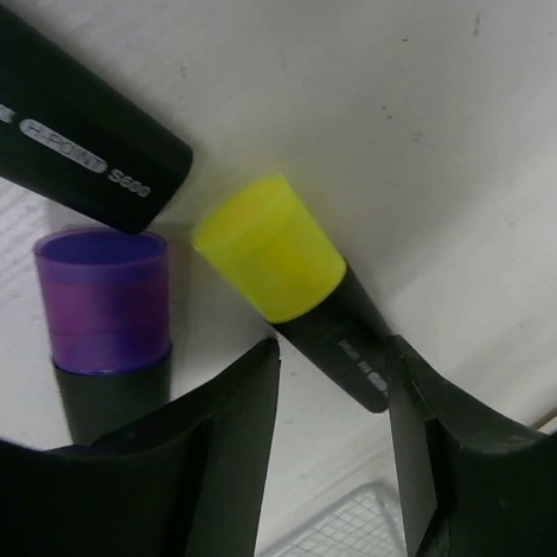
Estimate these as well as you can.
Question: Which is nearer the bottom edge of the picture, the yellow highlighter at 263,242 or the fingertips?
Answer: The fingertips

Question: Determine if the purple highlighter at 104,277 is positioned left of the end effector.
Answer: Yes

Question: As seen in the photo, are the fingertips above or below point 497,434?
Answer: Above

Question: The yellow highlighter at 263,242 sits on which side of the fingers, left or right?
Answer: Left

